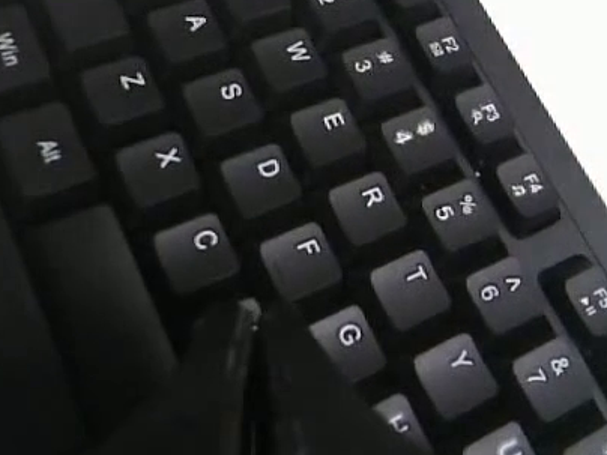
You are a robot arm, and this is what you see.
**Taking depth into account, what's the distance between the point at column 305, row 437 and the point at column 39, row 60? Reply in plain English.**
Around 10.7cm, point to point.

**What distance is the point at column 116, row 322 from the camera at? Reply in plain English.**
13.8cm, roughly.

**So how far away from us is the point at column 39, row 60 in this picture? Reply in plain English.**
I'd estimate 14.9cm.

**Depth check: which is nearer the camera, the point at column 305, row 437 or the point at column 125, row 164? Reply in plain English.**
The point at column 305, row 437, I think.

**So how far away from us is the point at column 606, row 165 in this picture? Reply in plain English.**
I'd say 21.6cm.

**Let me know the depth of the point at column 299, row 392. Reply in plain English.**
I'd estimate 8.8cm.

